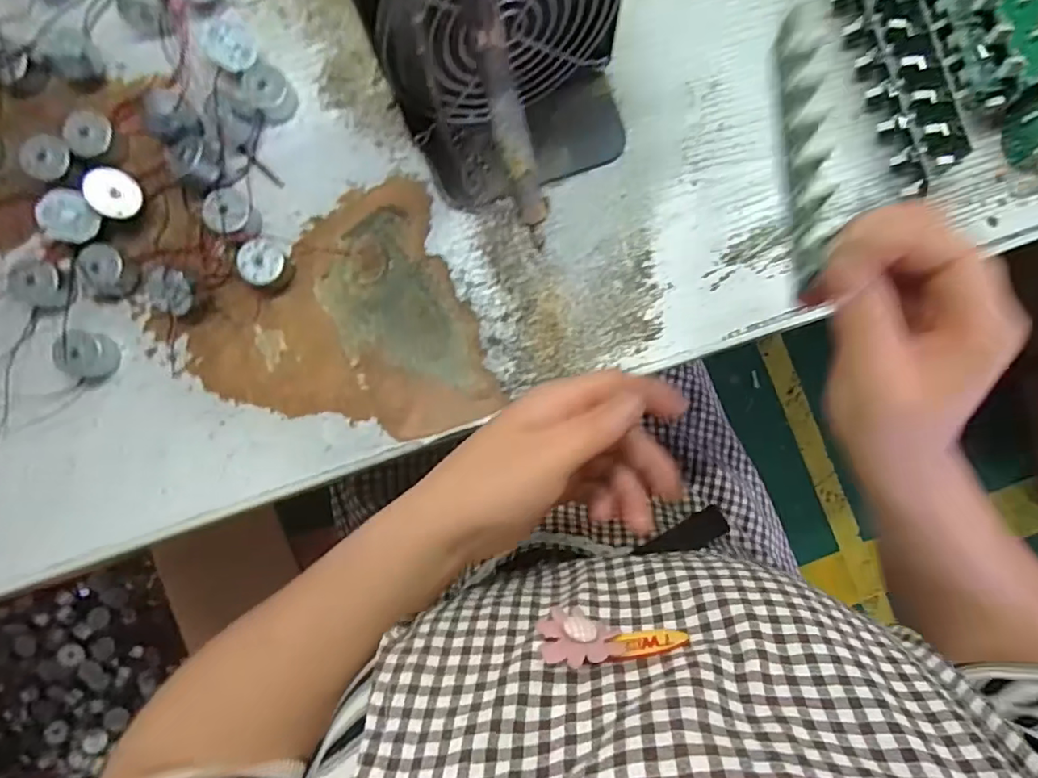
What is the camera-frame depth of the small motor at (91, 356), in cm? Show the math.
Edge pixels: (52, 355), (121, 355)
Actual span across the line of sight ≈ 3.6 cm
Span in pixels = 121 - 52 = 69 px
Focal length ≈ 560 px
Distance = focal length * actual span / span in pixels = 560 * 3.6 / 69 = 29.2 cm
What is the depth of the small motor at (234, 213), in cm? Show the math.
Edge pixels: (200, 213), (259, 213)
Actual span across the line of sight ≈ 3.1 cm
Span in pixels = 259 - 200 = 59 px
Distance = focal length * actual span / span in pixels = 560 * 3.1 / 59 = 29.4 cm
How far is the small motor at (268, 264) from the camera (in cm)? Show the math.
Edge pixels: (234, 265), (294, 265)
Actual span across the line of sight ≈ 3.2 cm
Span in pixels = 294 - 234 = 60 px
Distance = focal length * actual span / span in pixels = 560 * 3.2 / 60 = 29.9 cm
